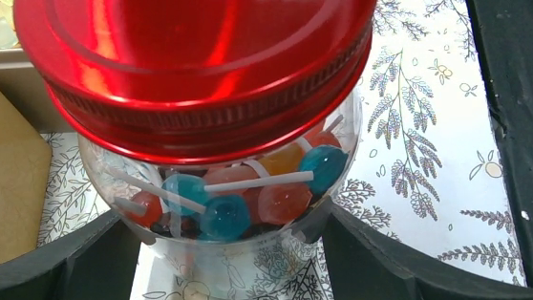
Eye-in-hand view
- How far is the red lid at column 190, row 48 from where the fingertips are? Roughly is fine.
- 4 inches
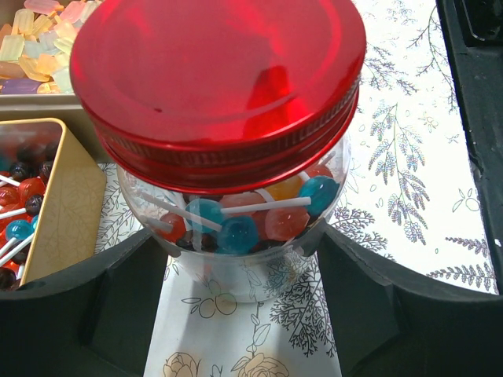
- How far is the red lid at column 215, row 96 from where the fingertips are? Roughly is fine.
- 4 inches
